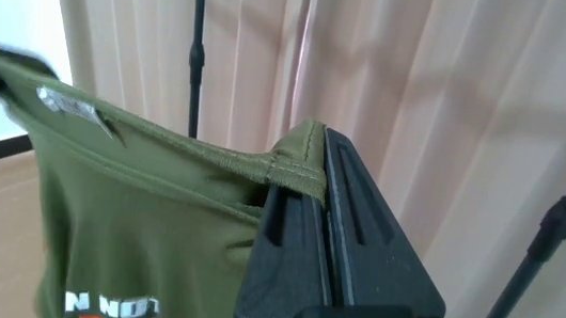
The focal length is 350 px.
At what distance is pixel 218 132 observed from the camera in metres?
1.136

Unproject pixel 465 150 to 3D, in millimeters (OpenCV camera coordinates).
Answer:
(394, -17, 733)

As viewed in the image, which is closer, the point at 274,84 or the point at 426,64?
the point at 426,64

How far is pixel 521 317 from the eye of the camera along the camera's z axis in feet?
2.740

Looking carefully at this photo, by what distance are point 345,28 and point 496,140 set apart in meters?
0.398

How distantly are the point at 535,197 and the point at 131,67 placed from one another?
124.0 cm

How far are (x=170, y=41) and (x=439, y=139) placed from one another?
813 mm

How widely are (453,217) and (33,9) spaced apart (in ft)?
5.433

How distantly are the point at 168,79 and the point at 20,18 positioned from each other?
0.754 meters

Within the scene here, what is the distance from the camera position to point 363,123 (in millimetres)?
813

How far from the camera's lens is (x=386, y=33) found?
710 mm

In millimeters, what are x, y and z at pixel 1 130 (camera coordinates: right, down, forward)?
(-1338, -135, 1644)

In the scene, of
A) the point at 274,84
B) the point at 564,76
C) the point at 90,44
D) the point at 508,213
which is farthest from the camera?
the point at 90,44

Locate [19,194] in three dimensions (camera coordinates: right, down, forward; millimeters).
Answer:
(-1070, 146, 1410)

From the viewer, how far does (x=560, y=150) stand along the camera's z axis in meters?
0.645

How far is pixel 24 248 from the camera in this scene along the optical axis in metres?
1.201

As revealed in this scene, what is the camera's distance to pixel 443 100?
28.16 inches

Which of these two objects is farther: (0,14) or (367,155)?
(0,14)

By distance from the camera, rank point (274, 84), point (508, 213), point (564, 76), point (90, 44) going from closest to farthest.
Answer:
point (564, 76), point (508, 213), point (274, 84), point (90, 44)

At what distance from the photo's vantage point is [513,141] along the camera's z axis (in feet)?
2.222

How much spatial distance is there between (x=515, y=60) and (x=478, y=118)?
12.8cm

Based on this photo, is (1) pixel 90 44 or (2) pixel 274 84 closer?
(2) pixel 274 84

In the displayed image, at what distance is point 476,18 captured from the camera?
62.5 centimetres
